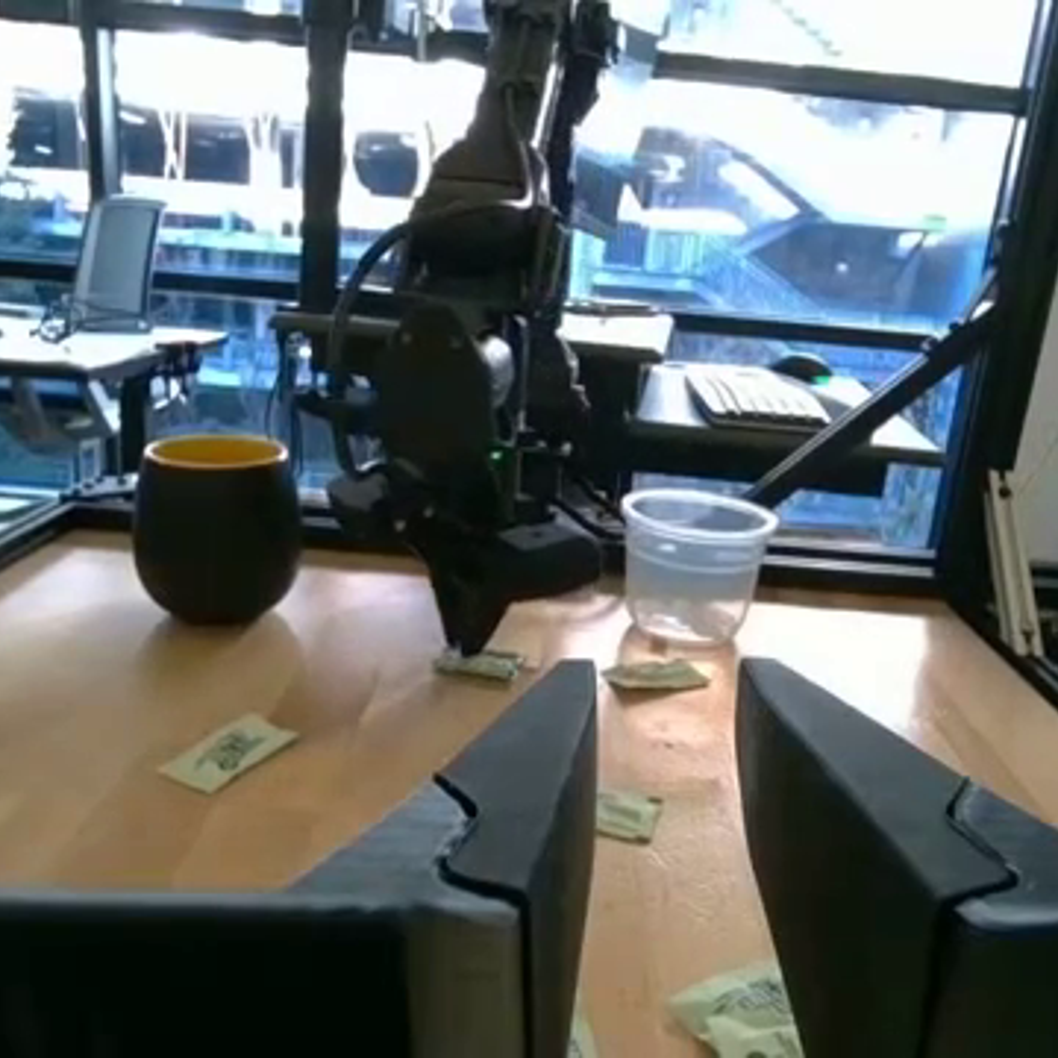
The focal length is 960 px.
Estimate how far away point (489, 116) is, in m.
0.532
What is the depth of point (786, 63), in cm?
313.7
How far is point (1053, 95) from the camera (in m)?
0.661
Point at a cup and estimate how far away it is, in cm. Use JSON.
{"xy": [216, 489], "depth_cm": 57.0}
